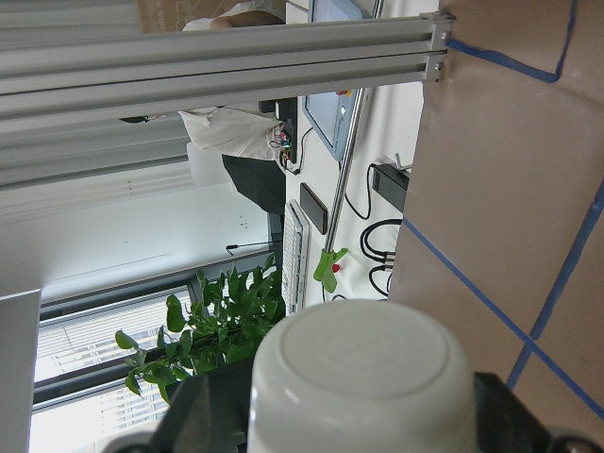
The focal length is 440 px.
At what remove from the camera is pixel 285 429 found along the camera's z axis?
0.099 metres

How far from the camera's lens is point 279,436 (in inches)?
3.98

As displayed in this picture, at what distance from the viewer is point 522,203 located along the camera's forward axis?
0.421m

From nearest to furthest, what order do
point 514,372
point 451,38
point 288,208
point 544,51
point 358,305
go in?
point 358,305, point 544,51, point 451,38, point 514,372, point 288,208

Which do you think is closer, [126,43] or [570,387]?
[126,43]

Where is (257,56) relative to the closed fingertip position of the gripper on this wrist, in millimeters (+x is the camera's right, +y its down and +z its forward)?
(-53, -208, 228)

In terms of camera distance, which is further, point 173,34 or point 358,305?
point 173,34

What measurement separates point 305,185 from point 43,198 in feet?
9.252

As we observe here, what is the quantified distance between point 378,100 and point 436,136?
0.854 feet

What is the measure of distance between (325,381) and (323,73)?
1.210ft

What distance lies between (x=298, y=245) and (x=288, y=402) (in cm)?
116.0

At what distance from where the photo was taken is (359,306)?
0.396 feet

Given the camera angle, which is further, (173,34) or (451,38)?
(451,38)

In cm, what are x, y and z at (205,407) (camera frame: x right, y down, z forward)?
(-3.2, 5.9, 14.2)

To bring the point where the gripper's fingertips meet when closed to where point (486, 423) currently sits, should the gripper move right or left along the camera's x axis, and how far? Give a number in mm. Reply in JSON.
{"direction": "right", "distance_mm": 43}

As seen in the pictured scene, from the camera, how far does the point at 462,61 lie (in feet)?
1.471

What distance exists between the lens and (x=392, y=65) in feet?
1.455

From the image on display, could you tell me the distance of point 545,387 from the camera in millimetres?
441

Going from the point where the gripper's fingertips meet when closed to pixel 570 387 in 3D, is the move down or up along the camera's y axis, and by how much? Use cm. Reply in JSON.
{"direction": "down", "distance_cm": 9.5}

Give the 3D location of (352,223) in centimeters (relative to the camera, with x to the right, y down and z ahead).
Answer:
(10.4, -0.7, 94.4)

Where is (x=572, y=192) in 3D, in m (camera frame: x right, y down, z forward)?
(0.226, -0.028, 0.369)

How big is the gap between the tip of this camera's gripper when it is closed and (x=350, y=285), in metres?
0.881

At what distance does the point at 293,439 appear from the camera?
9.8 centimetres

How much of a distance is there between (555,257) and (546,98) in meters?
0.141

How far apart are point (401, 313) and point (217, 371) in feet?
2.769

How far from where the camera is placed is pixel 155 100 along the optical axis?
0.375 metres

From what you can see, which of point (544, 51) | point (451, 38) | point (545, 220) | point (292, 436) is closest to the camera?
point (292, 436)
